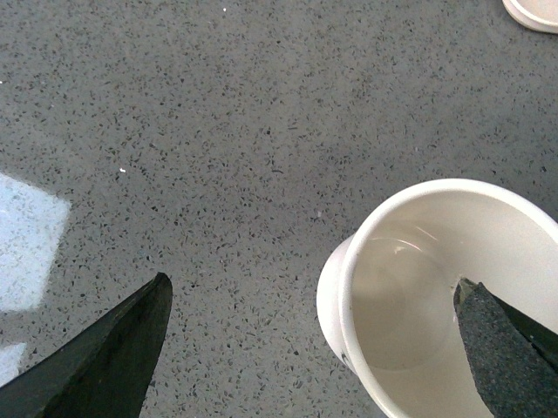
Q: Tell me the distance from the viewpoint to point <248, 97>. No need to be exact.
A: Approximately 9 inches.
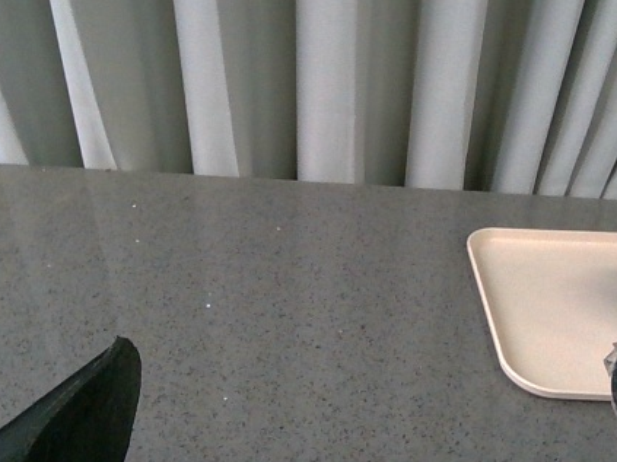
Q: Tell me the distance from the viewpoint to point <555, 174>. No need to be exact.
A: Approximately 26 inches.
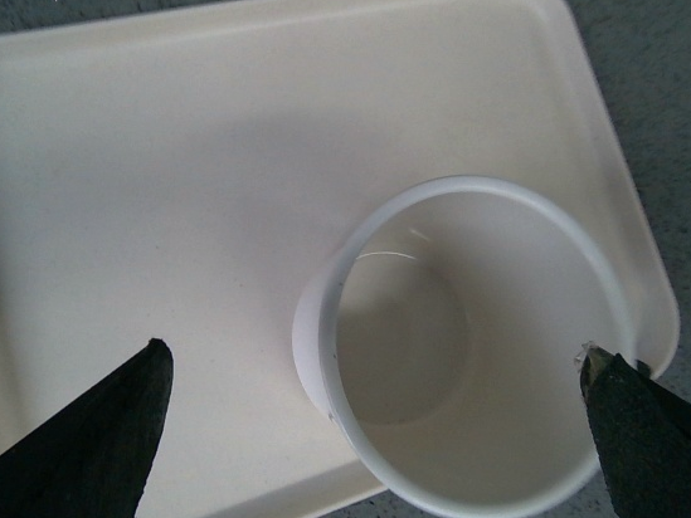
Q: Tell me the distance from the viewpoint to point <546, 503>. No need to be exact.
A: Approximately 5 inches.
